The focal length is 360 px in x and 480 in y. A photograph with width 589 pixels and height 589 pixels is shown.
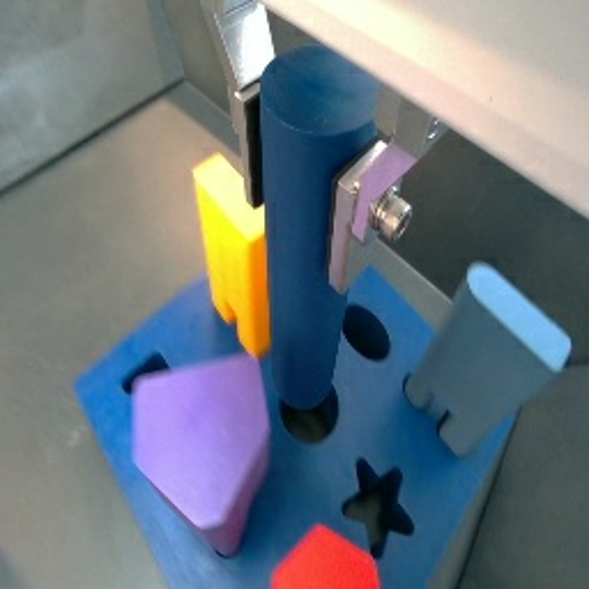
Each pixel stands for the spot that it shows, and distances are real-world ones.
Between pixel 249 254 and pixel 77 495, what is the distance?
20.4cm

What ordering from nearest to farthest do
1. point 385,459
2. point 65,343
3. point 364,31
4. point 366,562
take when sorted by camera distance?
point 364,31, point 366,562, point 385,459, point 65,343

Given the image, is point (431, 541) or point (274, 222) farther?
point (431, 541)

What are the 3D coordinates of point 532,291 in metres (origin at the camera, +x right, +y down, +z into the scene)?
(0.217, -0.002, 0.316)

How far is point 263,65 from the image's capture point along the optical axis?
13.7 centimetres

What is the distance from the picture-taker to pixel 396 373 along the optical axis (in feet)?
0.894

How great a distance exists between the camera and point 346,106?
11.9cm

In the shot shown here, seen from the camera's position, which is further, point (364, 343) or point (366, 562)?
point (364, 343)

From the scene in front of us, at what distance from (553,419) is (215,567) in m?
0.271

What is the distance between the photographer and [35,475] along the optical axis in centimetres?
27.4

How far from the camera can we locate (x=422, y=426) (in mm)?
255

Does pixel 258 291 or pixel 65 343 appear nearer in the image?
pixel 258 291

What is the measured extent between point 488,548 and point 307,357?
0.605 feet

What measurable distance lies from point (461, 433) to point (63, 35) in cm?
52.8

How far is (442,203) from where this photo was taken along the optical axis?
0.342 meters

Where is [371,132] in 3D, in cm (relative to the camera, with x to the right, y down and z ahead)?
(2.8, -4.0, 11.8)

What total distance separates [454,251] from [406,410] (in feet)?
0.499

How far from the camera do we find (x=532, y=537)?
23.9 cm

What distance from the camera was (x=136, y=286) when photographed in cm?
35.5

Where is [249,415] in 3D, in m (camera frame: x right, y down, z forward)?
(-0.016, 0.037, 0.148)

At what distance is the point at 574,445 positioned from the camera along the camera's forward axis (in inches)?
10.33

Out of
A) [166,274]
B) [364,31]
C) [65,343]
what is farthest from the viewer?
[166,274]

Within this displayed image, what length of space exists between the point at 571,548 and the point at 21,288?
1.539 ft
